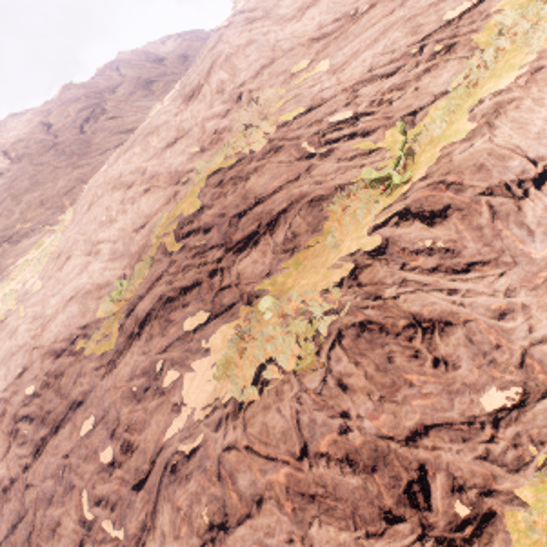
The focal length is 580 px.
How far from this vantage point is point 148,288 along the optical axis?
10.7 meters

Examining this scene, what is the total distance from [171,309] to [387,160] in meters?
4.19

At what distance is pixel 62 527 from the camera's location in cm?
947

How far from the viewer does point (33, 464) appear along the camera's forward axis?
36.9ft

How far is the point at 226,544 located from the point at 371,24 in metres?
9.66

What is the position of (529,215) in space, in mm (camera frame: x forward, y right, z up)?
(5990, 2428, 588)

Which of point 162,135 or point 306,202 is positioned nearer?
point 306,202

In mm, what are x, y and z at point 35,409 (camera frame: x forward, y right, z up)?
(12318, -5260, -2962)

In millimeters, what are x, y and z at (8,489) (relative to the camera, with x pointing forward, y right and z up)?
(11743, -5577, -4486)

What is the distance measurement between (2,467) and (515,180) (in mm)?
11649

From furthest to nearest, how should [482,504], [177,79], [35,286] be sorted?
1. [177,79]
2. [35,286]
3. [482,504]

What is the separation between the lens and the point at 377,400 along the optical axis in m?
5.79

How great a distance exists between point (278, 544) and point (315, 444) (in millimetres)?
1008

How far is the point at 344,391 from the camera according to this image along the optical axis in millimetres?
5959

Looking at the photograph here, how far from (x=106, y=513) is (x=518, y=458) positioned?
604cm

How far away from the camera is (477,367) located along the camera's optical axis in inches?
221

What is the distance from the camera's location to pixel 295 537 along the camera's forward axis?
18.7 feet

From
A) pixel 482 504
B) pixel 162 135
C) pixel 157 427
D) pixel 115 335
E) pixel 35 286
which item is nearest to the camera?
pixel 482 504

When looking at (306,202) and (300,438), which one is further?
(306,202)

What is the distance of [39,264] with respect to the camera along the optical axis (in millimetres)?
16523

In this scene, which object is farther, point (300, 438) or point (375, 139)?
point (375, 139)

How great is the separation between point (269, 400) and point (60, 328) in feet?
29.2

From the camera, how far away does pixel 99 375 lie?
10640 mm
